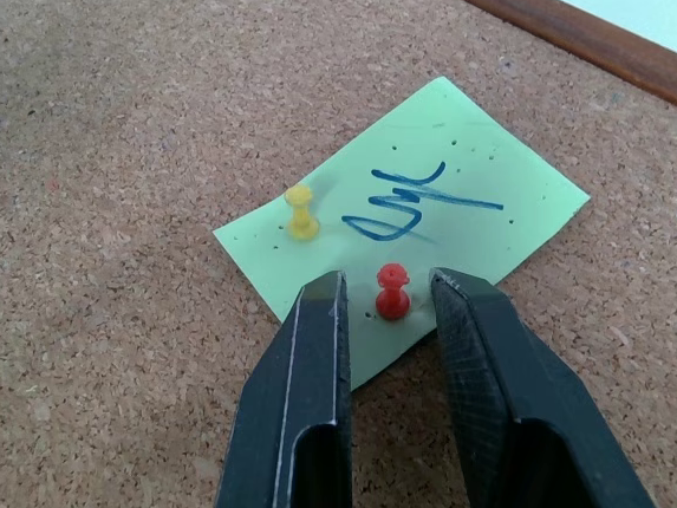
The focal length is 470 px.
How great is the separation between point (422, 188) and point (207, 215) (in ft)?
0.183

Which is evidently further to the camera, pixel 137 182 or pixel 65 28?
pixel 65 28

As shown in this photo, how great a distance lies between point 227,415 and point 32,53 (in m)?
0.146

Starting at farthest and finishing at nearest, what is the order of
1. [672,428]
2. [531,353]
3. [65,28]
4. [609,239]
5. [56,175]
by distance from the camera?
1. [65,28]
2. [56,175]
3. [609,239]
4. [672,428]
5. [531,353]

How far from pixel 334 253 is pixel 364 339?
23 millimetres

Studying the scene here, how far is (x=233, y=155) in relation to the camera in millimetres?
130

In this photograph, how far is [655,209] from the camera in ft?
0.370

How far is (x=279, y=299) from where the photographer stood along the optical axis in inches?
4.16

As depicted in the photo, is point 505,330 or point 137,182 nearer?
point 505,330

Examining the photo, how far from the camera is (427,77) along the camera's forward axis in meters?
0.141

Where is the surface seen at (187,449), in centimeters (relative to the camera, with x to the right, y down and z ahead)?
(-3.0, 3.9, 9.1)

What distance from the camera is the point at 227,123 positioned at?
0.446ft

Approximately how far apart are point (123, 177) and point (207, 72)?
0.148ft

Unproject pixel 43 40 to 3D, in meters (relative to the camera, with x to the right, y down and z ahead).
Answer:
(-0.103, -0.075, 0.162)

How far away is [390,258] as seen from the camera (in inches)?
4.34

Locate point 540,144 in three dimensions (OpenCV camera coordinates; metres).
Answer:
(0.055, -0.030, 0.125)

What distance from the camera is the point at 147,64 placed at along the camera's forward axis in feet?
0.499

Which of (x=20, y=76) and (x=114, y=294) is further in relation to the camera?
(x=20, y=76)

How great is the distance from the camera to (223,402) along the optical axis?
0.095 metres

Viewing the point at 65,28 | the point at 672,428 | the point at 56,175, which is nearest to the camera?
the point at 672,428

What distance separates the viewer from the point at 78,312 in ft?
0.354

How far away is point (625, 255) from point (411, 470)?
0.229 ft

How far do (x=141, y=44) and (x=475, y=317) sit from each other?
0.146 metres
